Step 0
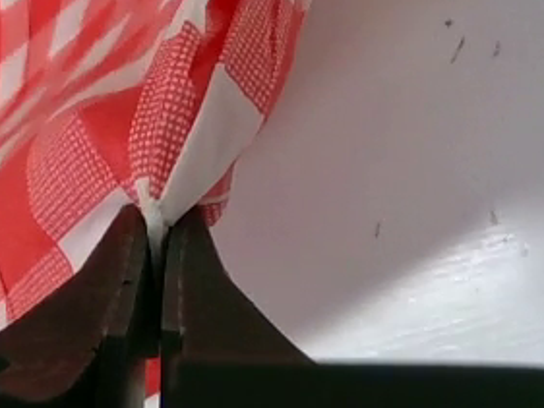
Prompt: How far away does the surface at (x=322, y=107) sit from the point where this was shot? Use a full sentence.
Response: Seen from the camera, the surface at (x=322, y=107) lies at a depth of 12.8 inches.

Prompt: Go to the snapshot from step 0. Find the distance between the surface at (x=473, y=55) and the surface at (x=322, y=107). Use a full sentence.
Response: The 3D distance between the surface at (x=473, y=55) and the surface at (x=322, y=107) comes to 2.5 inches.

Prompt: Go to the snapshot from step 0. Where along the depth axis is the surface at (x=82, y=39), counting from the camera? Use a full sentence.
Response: Relative to the camera, the surface at (x=82, y=39) sits at a depth of 13.8 inches.

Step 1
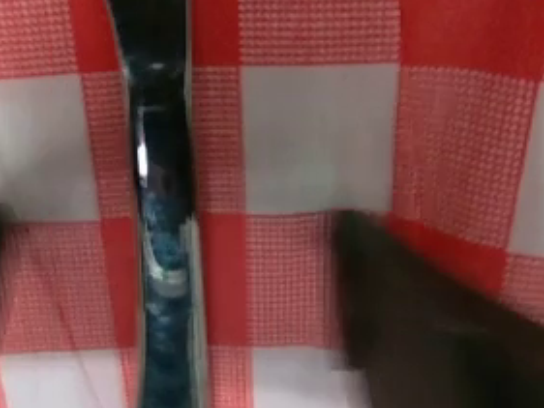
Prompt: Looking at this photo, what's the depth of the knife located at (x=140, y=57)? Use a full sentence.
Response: In this image, the depth of the knife located at (x=140, y=57) is roughly 5.0 inches.

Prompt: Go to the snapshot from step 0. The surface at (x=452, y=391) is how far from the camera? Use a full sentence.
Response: Looking through the camera, the surface at (x=452, y=391) is about 1.4 inches away.

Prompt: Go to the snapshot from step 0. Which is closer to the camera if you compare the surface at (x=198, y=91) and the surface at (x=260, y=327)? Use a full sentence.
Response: When the surface at (x=198, y=91) and the surface at (x=260, y=327) are compared by distance to the camera, the closer is the surface at (x=260, y=327).

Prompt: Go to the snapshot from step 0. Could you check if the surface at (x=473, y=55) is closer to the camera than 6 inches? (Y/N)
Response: N

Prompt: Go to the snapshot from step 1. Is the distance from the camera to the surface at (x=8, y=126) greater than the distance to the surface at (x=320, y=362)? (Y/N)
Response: N

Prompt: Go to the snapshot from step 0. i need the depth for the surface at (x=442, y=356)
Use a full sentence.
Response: Judging by eye, the surface at (x=442, y=356) is 12.4 inches from the camera.

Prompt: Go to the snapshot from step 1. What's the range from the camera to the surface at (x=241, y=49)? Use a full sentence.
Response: The camera is separated from the surface at (x=241, y=49) by 5.1 inches.

